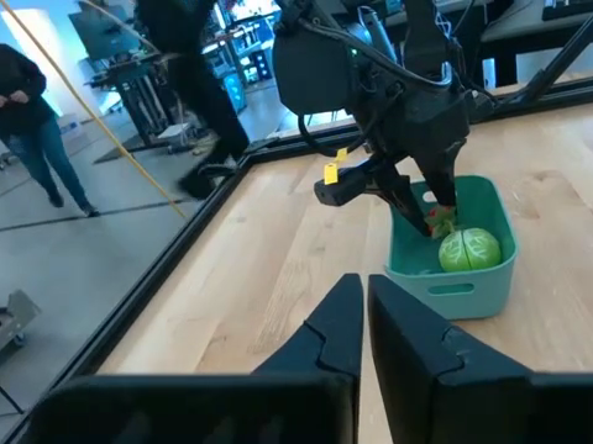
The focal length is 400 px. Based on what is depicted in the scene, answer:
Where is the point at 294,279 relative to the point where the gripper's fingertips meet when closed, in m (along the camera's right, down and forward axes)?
(-0.020, 0.042, 0.328)

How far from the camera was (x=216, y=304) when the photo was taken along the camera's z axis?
44.1 cm

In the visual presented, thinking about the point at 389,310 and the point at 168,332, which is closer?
the point at 389,310

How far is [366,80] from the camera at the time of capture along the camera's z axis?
1.045 feet

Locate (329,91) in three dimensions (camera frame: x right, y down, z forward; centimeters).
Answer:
(2.3, -9.1, 28.0)

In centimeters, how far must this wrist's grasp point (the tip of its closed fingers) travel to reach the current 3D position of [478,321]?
24.8

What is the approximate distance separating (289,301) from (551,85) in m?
0.587

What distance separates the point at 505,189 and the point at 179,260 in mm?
425

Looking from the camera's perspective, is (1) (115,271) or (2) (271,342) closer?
(2) (271,342)

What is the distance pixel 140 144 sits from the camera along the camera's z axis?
182.52 inches

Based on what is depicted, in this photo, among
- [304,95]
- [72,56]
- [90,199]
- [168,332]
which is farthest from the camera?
[72,56]

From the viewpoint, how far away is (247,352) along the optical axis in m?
0.364

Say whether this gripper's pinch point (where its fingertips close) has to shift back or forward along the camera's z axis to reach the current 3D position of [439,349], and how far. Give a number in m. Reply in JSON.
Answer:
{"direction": "back", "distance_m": 0.044}

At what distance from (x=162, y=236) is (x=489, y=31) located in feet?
7.318

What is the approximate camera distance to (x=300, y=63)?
11.00 inches

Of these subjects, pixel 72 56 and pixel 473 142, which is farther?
pixel 72 56

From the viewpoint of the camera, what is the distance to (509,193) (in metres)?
0.452

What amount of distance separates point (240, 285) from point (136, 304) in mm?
122

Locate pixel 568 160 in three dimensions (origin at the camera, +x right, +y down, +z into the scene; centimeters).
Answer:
(33.9, -7.6, 46.9)

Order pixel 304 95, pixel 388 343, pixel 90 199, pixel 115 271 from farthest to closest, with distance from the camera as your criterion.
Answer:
pixel 90 199, pixel 115 271, pixel 304 95, pixel 388 343

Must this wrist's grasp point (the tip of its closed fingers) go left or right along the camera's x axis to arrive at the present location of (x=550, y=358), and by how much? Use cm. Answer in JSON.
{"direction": "right", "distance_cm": 15.8}

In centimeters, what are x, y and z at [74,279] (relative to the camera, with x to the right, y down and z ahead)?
(-131.2, 34.3, 247.6)

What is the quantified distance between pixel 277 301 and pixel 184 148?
163.63 inches

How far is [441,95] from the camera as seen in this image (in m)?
0.303

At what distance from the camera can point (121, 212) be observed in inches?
127.75

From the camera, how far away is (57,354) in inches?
73.75

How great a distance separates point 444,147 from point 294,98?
0.126m
